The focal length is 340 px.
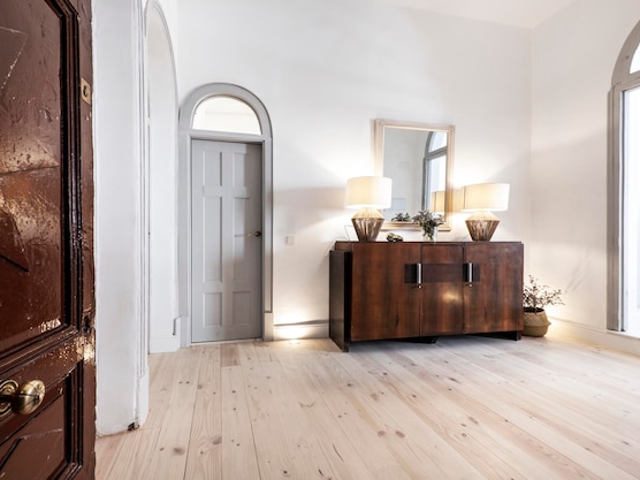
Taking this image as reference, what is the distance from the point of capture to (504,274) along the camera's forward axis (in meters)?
3.30

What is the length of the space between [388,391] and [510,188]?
293 centimetres

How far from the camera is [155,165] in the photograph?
2.91 metres

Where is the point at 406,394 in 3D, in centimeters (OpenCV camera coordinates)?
(56, 99, 218)

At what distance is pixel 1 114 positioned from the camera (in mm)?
593

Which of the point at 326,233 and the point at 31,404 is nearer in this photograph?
the point at 31,404

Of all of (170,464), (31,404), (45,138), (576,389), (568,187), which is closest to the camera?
(31,404)

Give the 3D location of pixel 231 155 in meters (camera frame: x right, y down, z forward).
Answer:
(-0.85, -0.81, 3.25)

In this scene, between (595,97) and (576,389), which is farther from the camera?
(595,97)

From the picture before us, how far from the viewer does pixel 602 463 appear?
1.51 meters

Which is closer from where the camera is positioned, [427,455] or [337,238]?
[427,455]

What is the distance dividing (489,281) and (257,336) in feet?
7.60

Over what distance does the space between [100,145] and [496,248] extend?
3.27 meters

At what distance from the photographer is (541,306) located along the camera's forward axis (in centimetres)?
365

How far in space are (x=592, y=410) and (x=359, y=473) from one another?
153cm

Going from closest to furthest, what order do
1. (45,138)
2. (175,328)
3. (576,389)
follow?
(45,138)
(576,389)
(175,328)

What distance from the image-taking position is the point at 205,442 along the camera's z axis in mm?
1641

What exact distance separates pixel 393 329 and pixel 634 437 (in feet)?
5.32

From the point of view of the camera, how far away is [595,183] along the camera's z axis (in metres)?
3.33

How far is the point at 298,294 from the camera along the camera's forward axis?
3338mm

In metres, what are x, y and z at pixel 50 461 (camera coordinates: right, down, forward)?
(-0.60, 0.49, 0.74)

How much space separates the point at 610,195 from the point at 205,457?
154 inches

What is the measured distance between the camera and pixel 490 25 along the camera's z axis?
384cm
